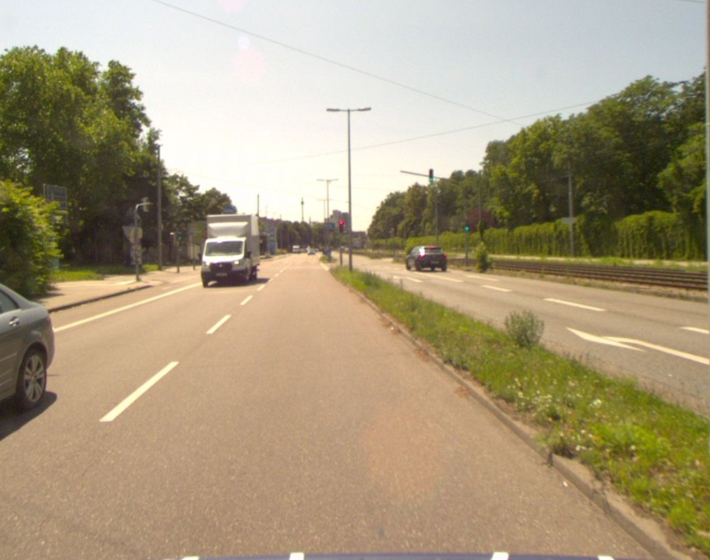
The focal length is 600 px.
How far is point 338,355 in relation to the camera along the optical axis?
29.8 ft

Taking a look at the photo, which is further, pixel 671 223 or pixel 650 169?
pixel 650 169

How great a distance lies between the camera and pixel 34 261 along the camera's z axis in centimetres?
1983

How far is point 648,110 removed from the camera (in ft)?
160

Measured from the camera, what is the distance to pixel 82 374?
8.31 meters

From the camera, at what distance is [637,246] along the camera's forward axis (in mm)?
42788

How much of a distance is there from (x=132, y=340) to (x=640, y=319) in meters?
10.3

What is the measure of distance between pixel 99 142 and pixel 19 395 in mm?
48828

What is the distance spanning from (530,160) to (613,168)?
2112cm

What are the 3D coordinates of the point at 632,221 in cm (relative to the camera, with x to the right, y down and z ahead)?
(1852, -409, 4311)

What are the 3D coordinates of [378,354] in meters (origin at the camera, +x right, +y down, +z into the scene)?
(0.27, 1.08, 9.05)

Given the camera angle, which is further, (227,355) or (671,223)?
(671,223)

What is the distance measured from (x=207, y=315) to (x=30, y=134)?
128ft

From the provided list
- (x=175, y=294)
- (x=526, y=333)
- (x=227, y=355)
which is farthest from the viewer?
(x=175, y=294)

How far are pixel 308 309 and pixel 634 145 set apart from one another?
45.6 meters

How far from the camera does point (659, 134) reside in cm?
4944

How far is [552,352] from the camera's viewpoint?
355 inches

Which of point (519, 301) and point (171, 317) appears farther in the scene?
point (519, 301)

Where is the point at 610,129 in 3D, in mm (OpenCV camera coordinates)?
(18906, -11502, 47301)

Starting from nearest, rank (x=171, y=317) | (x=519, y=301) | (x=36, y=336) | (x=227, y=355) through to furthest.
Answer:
(x=36, y=336) → (x=227, y=355) → (x=171, y=317) → (x=519, y=301)

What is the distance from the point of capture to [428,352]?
853cm

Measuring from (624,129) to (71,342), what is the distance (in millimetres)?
49162

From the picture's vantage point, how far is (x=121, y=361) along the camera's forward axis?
919 cm
